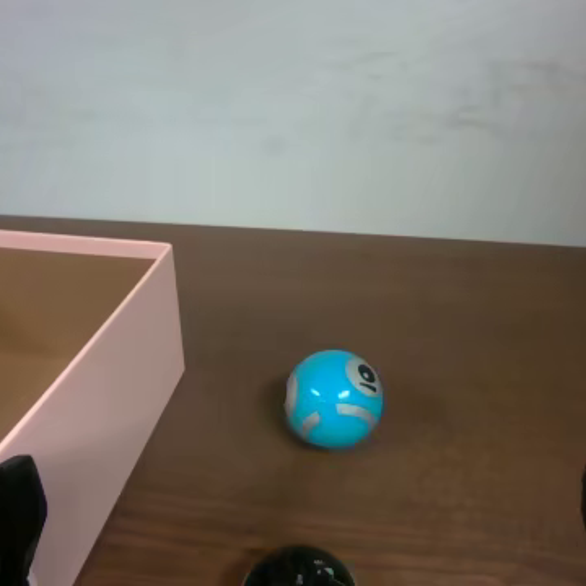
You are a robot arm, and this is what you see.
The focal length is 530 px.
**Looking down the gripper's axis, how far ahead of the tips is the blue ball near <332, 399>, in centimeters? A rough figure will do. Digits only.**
17

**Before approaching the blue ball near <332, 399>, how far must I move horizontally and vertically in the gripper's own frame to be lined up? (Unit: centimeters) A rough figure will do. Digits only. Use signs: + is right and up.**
[2, -11]

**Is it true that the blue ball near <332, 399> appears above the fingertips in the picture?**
yes

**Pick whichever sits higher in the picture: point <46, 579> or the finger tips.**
the finger tips

